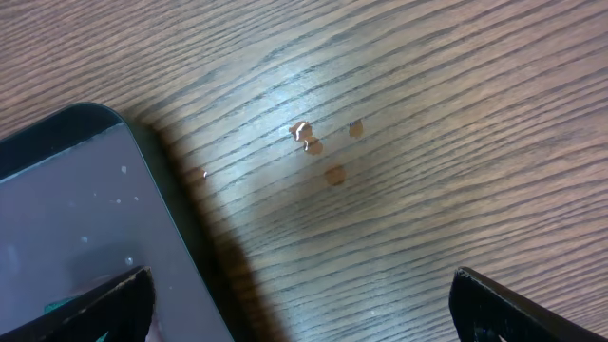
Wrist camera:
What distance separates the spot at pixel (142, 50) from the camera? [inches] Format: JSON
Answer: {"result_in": 7.6}
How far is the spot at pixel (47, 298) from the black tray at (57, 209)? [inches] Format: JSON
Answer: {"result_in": 2.5}
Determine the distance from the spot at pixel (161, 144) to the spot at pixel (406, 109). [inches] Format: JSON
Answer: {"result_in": 6.1}
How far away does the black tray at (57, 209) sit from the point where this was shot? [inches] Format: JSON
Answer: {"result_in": 7.9}
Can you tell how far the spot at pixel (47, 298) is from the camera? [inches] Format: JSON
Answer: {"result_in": 8.2}
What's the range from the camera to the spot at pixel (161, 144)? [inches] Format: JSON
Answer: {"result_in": 7.8}
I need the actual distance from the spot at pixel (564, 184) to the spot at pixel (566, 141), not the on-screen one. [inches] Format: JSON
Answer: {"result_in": 1.1}
